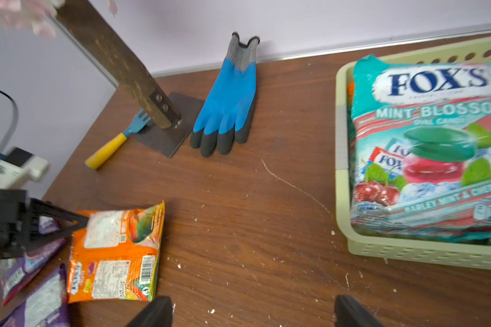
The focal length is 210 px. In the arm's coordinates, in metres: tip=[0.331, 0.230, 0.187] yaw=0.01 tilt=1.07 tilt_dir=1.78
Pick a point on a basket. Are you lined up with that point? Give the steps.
Basket: pixel (481, 254)
Where the gripper would land, going straight down: (296, 325)
Offset right in the image ≈ 0.156 m
Offset up in the image ≈ 0.041 m
Image right, in the arm's axes = (cos(yaw), sin(yaw)) = (cos(0.01), sin(0.01)) = (1.000, 0.010)
Image up, in the arm's axes = (-sin(yaw), cos(yaw)) = (-0.010, 1.000)
Move = offset right * image right + offset up * image up = 0.156 * (1.000, 0.010) + 0.041 * (-0.010, 1.000) = (0.156, 0.043) m
Goal = tip + move = (0.331, 0.230) + (0.156, 0.043) = (0.487, 0.273) m
Length of the move = sqrt(0.156^2 + 0.043^2) = 0.162 m
Lined up (within 0.02 m)? 0.162 >= 0.02, so no
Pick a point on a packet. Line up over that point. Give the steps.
Packet: pixel (114, 257)
Where the gripper would land, going straight down: (296, 325)
Offset right in the image ≈ -0.275 m
Offset up in the image ≈ 0.087 m
Image right, in the arm's axes = (cos(yaw), sin(yaw)) = (cos(0.01), sin(0.01)) = (1.000, 0.010)
Image up, in the arm's axes = (-sin(yaw), cos(yaw)) = (-0.010, 1.000)
Move = offset right * image right + offset up * image up = -0.275 * (1.000, 0.010) + 0.087 * (-0.010, 1.000) = (-0.276, 0.084) m
Goal = tip + move = (0.331, 0.230) + (-0.276, 0.084) = (0.055, 0.314) m
Length of the move = sqrt((-0.276)^2 + 0.084^2) = 0.288 m
Lined up already (within 0.02 m)? 0.288 >= 0.02, so no
